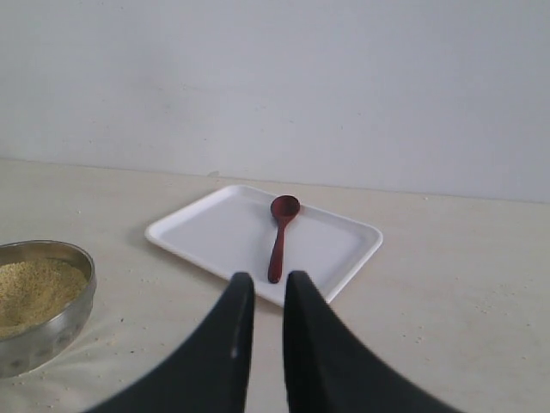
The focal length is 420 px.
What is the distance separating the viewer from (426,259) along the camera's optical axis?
514 mm

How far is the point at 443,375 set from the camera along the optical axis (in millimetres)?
362

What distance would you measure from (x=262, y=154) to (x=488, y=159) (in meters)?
0.34

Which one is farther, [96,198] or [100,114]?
[100,114]

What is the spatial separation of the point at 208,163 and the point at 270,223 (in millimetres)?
196

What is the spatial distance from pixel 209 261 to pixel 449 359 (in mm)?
269

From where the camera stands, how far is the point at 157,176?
725mm

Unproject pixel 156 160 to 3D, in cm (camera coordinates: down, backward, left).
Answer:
(-4.8, -73.5, 20.2)

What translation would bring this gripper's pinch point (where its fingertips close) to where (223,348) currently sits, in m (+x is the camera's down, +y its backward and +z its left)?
(-0.003, 0.042, 0.009)

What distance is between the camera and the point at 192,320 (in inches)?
16.39

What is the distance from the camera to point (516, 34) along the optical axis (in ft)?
1.80

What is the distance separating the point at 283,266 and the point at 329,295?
76mm

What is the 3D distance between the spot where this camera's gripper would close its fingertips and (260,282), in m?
0.35

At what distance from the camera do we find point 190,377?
6.8cm

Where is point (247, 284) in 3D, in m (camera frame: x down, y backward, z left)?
(0.024, -0.105, 0.006)

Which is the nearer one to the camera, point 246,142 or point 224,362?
point 224,362

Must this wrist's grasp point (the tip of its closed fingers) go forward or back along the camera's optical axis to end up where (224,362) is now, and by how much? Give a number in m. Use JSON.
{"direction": "back", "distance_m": 0.047}

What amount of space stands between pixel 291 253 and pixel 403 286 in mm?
134

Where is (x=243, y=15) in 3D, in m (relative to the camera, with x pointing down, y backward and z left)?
(-0.242, -0.599, 0.042)

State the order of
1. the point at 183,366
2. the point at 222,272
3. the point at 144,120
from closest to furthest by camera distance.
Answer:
the point at 183,366 → the point at 222,272 → the point at 144,120

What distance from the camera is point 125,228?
573 millimetres

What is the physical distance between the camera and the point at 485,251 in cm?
53.1

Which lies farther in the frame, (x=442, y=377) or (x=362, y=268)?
(x=362, y=268)

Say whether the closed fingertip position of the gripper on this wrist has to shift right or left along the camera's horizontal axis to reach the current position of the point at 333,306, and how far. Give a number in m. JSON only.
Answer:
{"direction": "right", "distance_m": 0.062}

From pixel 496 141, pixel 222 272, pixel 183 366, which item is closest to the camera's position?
pixel 183 366

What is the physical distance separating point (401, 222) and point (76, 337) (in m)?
0.42

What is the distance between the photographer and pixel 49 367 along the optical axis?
363mm
